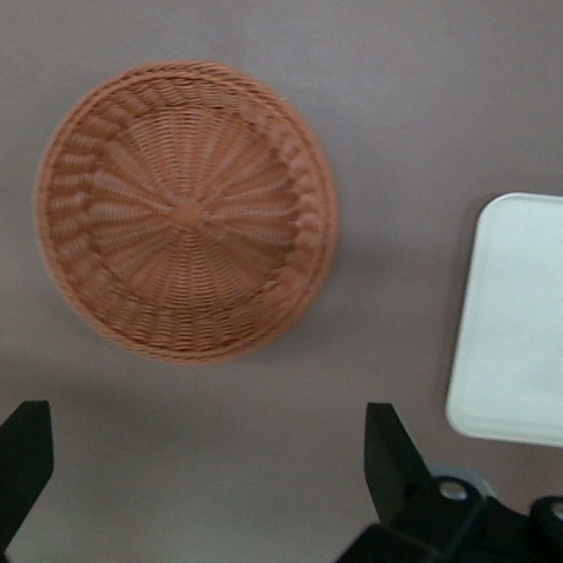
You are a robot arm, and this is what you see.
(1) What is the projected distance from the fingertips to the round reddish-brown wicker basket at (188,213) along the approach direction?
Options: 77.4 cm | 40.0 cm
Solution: 40.0 cm
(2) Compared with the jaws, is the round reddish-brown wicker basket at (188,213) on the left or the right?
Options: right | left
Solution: left
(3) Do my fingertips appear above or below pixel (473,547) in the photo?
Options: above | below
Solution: above
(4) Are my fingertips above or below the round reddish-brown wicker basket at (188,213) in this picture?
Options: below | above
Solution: below
